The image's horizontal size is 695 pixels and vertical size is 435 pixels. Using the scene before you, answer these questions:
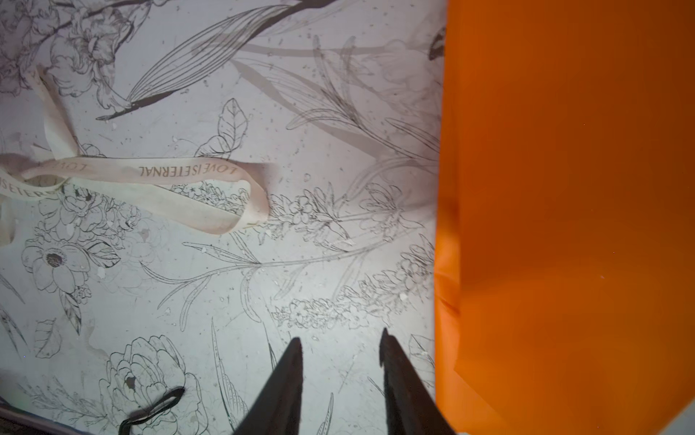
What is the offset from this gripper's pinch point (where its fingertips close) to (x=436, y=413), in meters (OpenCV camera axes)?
(0.025, -0.003, -0.033)

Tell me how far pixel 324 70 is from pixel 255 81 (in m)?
0.06

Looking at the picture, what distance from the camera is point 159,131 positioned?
0.23 meters

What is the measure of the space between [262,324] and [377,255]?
0.12 m

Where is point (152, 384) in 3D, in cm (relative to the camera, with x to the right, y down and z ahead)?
(-19.7, 16.9, 25.5)

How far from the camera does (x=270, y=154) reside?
8.31 inches

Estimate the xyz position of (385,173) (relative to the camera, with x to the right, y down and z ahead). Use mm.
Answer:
(35, -28, 193)

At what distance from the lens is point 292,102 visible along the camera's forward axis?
204mm

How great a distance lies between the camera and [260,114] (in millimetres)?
210

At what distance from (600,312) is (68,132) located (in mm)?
466

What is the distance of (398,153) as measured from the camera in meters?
0.19

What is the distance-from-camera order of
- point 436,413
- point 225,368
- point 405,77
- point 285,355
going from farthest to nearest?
point 225,368 → point 405,77 → point 285,355 → point 436,413

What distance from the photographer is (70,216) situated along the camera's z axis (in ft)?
0.86

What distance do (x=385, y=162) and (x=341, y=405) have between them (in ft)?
0.66

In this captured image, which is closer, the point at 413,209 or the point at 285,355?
the point at 285,355

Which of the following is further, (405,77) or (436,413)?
(405,77)

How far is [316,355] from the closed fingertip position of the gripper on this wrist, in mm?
141

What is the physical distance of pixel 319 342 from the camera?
0.21 metres

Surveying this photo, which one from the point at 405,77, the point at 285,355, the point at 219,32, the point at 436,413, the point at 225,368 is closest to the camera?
the point at 436,413

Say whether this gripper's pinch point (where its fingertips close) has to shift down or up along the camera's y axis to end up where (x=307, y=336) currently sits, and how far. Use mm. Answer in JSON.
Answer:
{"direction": "down", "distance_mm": 53}

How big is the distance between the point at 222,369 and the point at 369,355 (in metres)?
0.14

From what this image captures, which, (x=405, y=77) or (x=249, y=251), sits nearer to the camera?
(x=405, y=77)

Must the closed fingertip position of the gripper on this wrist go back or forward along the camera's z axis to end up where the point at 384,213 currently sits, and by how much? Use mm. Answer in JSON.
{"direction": "forward", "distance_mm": 101}

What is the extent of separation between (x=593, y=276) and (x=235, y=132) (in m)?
0.27

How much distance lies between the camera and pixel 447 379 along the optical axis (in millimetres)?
185

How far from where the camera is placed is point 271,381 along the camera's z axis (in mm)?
72

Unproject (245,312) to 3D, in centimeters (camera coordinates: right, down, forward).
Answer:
(-8.9, 8.8, 22.7)
